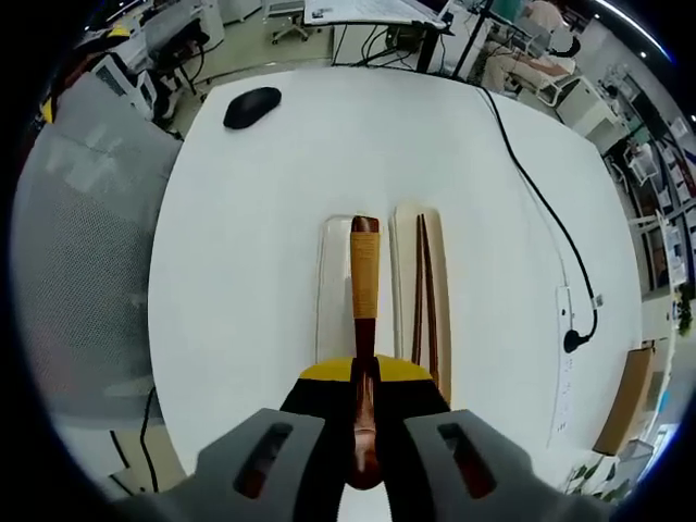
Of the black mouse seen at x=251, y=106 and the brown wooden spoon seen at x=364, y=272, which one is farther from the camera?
black mouse

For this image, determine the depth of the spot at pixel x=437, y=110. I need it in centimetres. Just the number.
33.0

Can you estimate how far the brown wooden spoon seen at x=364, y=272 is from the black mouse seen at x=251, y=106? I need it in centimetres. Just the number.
32.5

